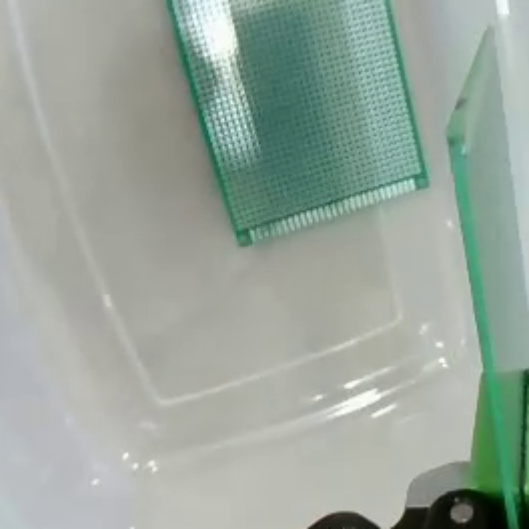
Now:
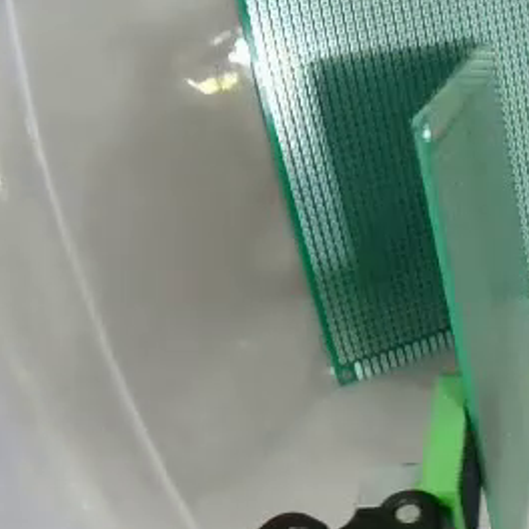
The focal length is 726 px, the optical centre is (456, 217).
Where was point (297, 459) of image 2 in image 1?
[216, 308]
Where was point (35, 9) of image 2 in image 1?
out of view
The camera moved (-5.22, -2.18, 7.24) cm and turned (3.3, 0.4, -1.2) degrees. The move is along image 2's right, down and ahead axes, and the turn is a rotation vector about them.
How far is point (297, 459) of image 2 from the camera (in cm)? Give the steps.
Same point in image 1: (216, 308)
Lens distortion: too large to triangulate
Depth ~ 20.6 cm
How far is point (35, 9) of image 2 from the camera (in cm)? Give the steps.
Same point in image 1: out of view, so can't triangulate
Depth ~ 15.0 cm
